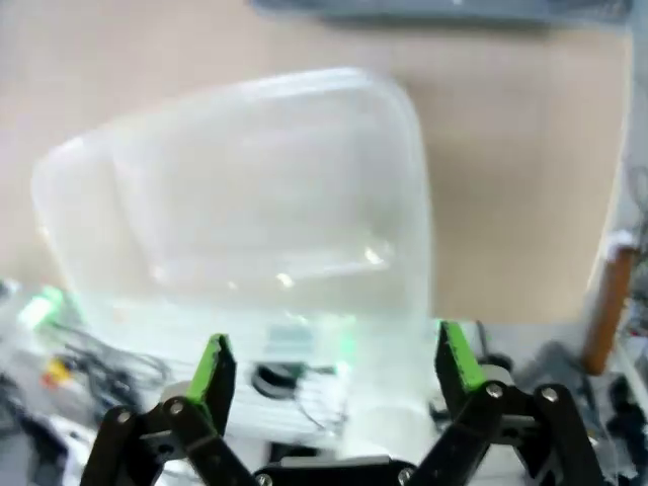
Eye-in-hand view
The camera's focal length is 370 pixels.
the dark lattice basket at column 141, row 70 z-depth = Not found
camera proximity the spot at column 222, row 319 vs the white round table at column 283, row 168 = Can't see any white round table
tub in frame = Yes
